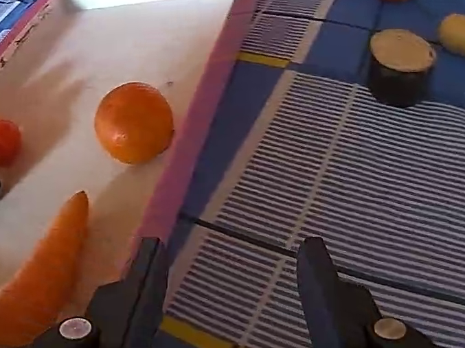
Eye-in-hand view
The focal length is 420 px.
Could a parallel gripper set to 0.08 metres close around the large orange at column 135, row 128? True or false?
true
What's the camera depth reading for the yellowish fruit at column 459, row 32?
0.214 metres
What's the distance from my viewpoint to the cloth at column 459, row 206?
0.165 metres
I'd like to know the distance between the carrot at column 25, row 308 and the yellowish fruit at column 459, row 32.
0.256 metres
